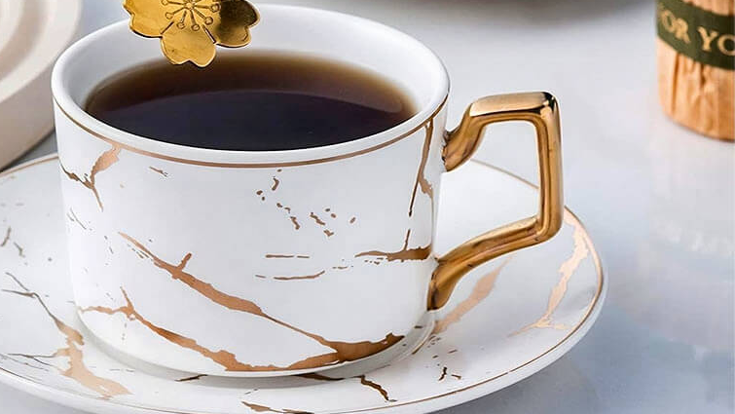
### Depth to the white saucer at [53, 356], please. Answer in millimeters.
462 millimeters or so.

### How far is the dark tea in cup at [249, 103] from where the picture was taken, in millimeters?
Somewhere near 470 millimeters.

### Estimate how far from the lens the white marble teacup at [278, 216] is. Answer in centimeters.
The white marble teacup at [278, 216] sits about 44.0 centimeters away.

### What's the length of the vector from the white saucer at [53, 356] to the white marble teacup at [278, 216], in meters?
It comes to 0.058 meters.

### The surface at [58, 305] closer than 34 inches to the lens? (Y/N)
Y.

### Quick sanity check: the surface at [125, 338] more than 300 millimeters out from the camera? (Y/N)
Y.

